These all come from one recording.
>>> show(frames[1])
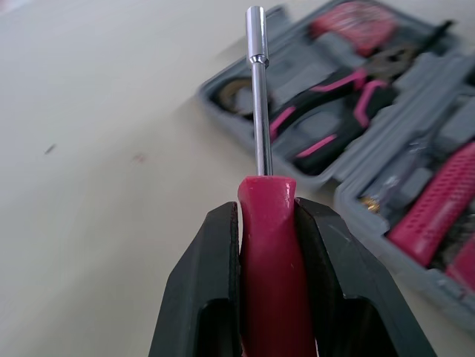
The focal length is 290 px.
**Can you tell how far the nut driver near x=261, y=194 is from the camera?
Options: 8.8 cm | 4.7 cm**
8.8 cm

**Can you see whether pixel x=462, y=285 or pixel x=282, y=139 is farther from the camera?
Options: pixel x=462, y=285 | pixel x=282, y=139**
pixel x=282, y=139

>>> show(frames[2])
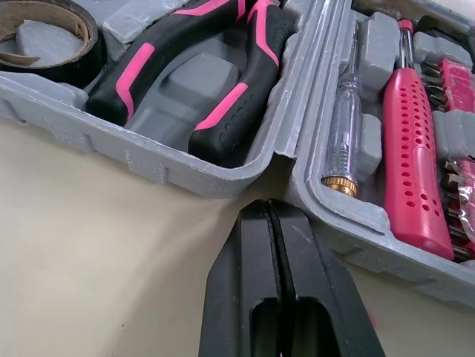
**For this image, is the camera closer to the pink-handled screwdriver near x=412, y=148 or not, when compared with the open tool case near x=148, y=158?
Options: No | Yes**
No

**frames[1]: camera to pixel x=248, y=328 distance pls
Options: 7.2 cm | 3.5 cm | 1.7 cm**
7.2 cm

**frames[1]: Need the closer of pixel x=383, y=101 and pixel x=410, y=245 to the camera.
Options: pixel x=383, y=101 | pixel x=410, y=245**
pixel x=410, y=245

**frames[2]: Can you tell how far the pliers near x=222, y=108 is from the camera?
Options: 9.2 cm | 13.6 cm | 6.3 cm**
9.2 cm

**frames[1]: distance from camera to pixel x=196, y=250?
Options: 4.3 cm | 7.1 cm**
7.1 cm

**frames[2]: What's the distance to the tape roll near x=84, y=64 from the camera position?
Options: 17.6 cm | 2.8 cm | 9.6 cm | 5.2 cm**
9.6 cm

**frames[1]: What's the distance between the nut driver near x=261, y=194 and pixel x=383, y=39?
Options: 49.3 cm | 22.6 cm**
22.6 cm

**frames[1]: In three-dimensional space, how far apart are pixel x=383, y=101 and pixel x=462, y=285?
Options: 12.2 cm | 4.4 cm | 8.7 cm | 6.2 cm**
12.2 cm

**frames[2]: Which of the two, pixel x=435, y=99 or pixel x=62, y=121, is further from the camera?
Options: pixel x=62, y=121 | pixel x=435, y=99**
pixel x=435, y=99

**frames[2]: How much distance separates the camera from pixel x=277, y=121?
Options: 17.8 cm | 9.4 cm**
9.4 cm

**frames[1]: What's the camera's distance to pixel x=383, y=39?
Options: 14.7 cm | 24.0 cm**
24.0 cm

